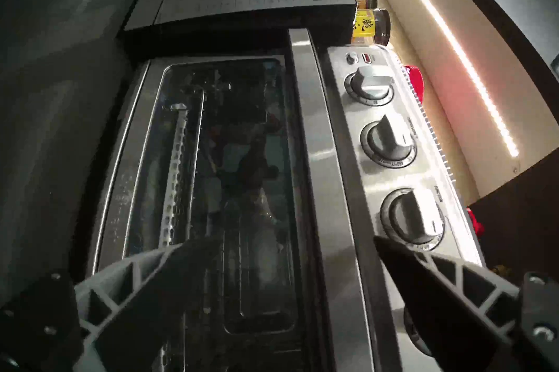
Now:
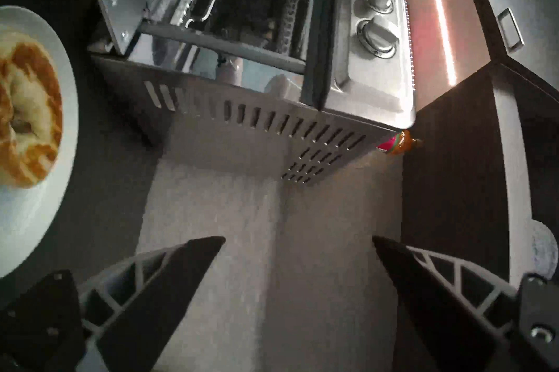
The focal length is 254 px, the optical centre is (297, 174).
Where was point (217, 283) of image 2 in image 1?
out of view
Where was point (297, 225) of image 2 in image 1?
out of view
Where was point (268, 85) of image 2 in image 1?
out of view
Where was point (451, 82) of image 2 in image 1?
[514, 157]
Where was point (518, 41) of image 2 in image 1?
out of view
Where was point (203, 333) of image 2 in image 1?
out of view
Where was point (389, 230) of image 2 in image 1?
hidden
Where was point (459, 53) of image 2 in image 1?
[513, 119]
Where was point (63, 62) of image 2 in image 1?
out of view
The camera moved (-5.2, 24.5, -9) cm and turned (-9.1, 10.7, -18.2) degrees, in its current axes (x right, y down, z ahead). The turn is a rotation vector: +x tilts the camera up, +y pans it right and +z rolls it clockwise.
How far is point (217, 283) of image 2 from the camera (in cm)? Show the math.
Match in image 1: out of view, so can't triangulate
Depth by eye ≈ 51.3 cm
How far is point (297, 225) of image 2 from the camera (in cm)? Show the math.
Match in image 1: out of view, so can't triangulate
Depth by eye ≈ 58.6 cm
